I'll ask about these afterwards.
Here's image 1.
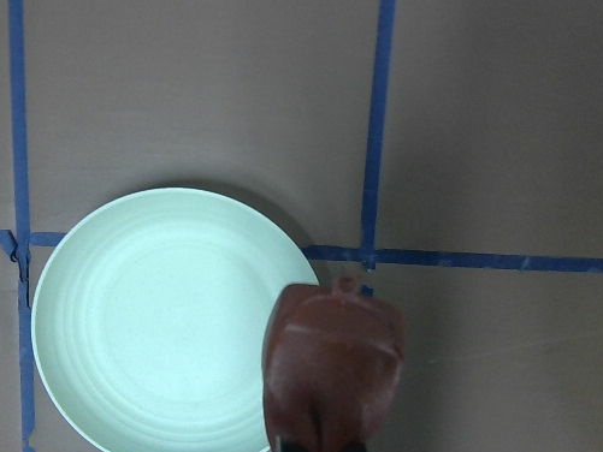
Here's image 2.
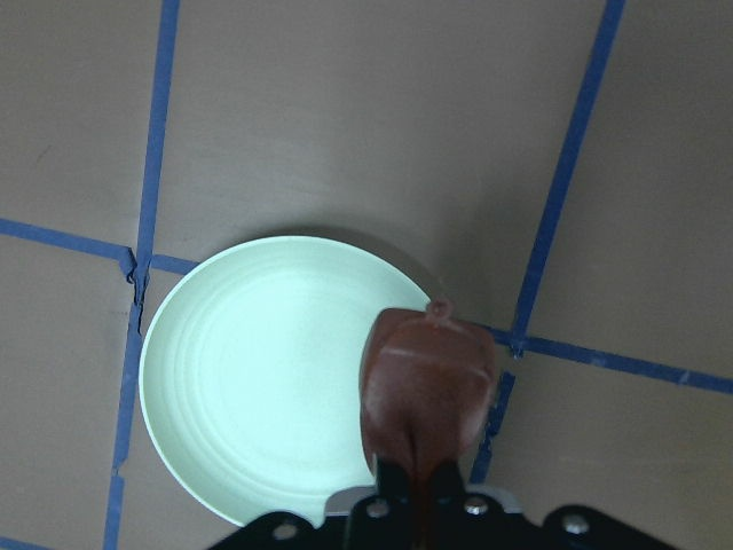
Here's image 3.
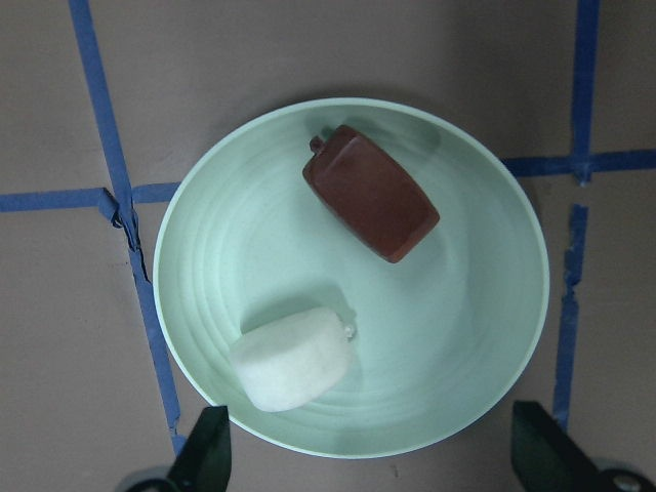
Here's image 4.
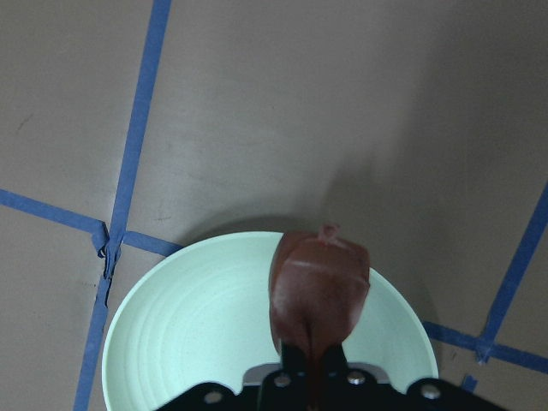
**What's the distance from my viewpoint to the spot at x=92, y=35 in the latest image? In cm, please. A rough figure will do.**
About 23 centimeters.

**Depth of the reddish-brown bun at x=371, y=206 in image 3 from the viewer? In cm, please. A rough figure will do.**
About 21 centimeters.

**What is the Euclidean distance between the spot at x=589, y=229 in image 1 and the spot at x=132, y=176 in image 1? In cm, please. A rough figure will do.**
About 31 centimeters.

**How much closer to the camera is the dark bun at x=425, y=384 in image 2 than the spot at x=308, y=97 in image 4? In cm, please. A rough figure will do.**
7 centimeters.

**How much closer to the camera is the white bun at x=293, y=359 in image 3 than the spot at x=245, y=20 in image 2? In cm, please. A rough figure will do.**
7 centimeters.

